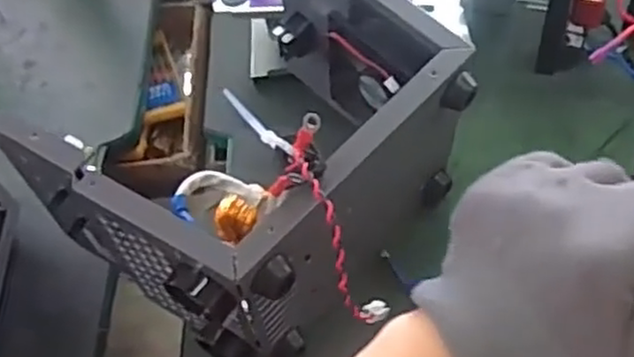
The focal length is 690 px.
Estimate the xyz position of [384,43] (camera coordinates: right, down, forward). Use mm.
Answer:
(47, -91, 483)

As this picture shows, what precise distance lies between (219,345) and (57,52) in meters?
0.405

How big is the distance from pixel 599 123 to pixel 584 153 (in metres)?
0.028

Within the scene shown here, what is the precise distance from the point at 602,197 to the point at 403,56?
0.240m

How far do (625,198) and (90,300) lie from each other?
0.405 metres

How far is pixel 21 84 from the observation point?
2.213 ft

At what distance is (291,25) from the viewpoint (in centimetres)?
57.1

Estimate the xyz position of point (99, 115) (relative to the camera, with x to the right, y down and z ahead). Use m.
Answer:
(-0.194, -0.055, 0.647)

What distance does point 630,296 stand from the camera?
0.243 m

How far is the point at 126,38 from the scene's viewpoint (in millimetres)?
719

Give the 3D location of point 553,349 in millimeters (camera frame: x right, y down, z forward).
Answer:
(89, 64, 250)

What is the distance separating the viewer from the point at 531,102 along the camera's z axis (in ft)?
1.897

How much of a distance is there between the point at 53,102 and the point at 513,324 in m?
0.520

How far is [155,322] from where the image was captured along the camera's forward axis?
60.5 centimetres

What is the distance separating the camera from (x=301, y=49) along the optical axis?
579 millimetres

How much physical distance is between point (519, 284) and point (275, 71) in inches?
15.98

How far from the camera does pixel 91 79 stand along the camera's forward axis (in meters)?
0.685

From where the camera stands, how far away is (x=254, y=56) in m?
0.651
